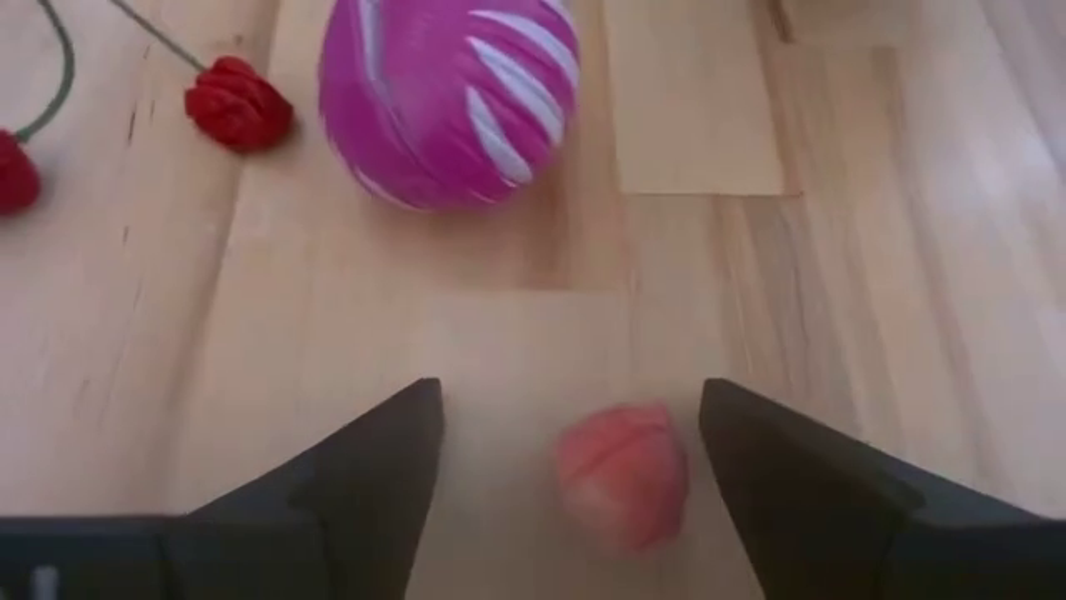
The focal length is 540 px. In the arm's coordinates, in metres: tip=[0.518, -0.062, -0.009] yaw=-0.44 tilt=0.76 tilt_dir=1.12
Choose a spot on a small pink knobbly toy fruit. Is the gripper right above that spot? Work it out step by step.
Small pink knobbly toy fruit: at (620, 475)
Spot straight below the gripper: (582, 395)
Gap right in the picture ≈ 0.005 m
Gap up in the picture ≈ -0.016 m
Picture right, in the arm's axes = (cos(yaw), sin(yaw)) = (cos(-0.44), sin(-0.44)) = (0.905, -0.426)
Picture up, in the arm's axes = (-sin(yaw), cos(yaw)) = (0.426, 0.905)
Move = gap right × picture right + gap up × picture up = 0.005 × (0.905, -0.426) + (-0.016) × (0.426, 0.905) = (-0.002, -0.017) m
Target = tip + move = (0.518, -0.062) + (-0.002, -0.017) = (0.516, -0.079) m
Distance to move = √((-0.002)² + (-0.017)²) = 0.017 m
Lined up (within 0.02 m)? 0.017 < 0.02, so yes
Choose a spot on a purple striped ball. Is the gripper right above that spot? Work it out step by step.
Purple striped ball: at (445, 92)
Spot straight below the gripper: (582, 395)
Gap right in the picture ≈ -0.025 m
Gap up in the picture ≈ 0.044 m
Picture right, in the arm's axes = (cos(yaw), sin(yaw)) = (cos(-0.44), sin(-0.44)) = (0.905, -0.426)
Picture up, in the arm's axes = (-sin(yaw), cos(yaw)) = (0.426, 0.905)
Move = gap right × picture right + gap up × picture up = -0.025 × (0.905, -0.426) + 0.044 × (0.426, 0.905) = (-0.004, 0.050) m
Target = tip + move = (0.518, -0.062) + (-0.004, 0.050) = (0.514, -0.012) m
Distance to move = √((-0.004)² + 0.050²) = 0.050 m
Lined up (within 0.02 m)? 0.050 ≥ 0.02, so no
